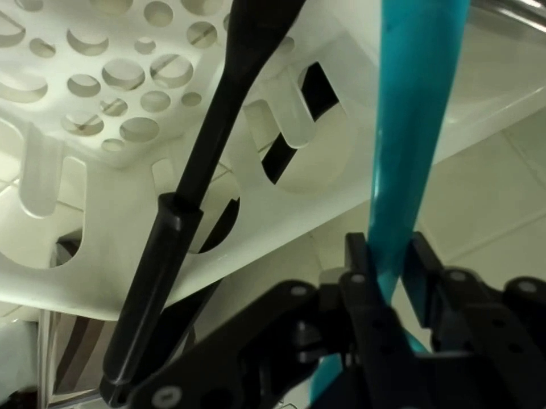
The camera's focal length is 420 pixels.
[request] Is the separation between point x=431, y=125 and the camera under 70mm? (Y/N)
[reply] N
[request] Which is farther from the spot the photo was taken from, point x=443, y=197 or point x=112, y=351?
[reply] point x=443, y=197
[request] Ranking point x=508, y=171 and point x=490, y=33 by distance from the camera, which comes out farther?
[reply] point x=508, y=171
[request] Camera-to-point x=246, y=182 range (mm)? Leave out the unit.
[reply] 270
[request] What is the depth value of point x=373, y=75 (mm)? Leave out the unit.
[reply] 247
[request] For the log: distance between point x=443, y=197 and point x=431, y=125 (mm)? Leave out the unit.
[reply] 307
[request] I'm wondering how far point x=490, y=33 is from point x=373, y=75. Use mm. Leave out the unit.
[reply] 67
